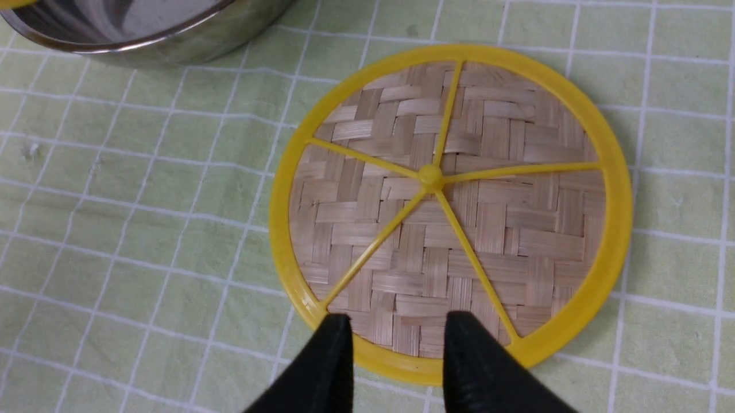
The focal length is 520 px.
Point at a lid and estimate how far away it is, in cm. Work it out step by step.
Location: (454, 207)
Edge pixels: (271, 246), (629, 177)
Apparent size = √((629 - 271)² + (246 - 177)²) = 365 px
Physical size ≈ 22.0 cm
Distance = focal length · physical size / apparent size = 520 · 22.0 / 365 = 31.3 cm
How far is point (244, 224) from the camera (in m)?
0.364
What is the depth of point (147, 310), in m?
0.358
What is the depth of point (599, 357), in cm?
28.8
